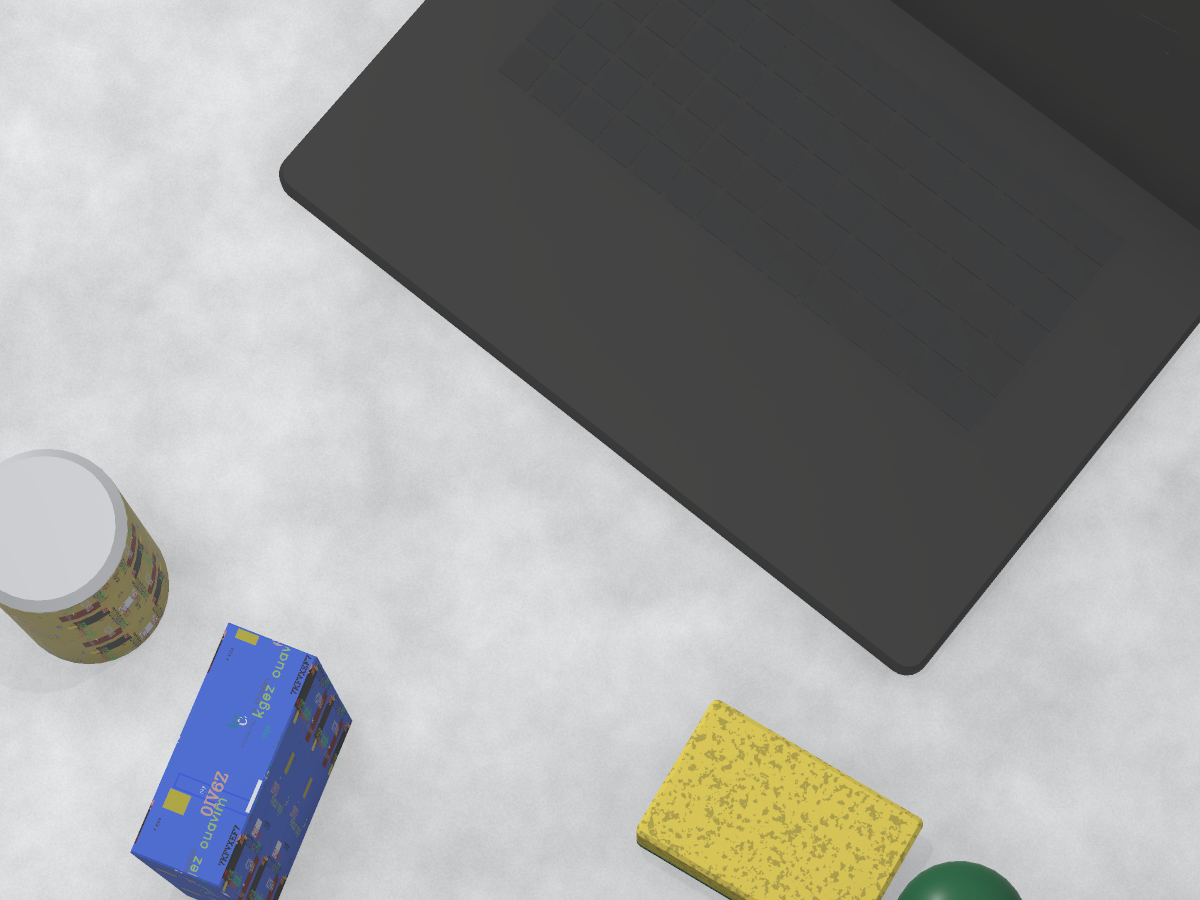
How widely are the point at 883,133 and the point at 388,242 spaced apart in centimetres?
22.3

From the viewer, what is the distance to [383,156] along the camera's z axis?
1.380m

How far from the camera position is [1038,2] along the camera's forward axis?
1.318 metres

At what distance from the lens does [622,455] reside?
1.351 meters

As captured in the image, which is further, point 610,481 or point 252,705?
point 610,481

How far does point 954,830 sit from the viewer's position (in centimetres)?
131.7

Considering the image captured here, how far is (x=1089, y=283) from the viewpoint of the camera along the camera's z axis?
4.466 ft

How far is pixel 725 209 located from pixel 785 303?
5.0 centimetres

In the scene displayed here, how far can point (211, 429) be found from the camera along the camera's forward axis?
1363 millimetres

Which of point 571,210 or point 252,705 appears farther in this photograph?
point 571,210

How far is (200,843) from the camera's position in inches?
45.89

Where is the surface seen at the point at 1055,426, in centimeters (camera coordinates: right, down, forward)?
(19.6, -1.0, 134.7)

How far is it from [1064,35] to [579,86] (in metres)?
0.215

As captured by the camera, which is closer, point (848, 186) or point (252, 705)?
point (252, 705)

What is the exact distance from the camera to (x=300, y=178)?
137.8 cm

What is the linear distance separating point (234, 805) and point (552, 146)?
1.178ft

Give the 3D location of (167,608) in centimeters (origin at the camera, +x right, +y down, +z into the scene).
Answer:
(-18.5, 6.8, 134.4)
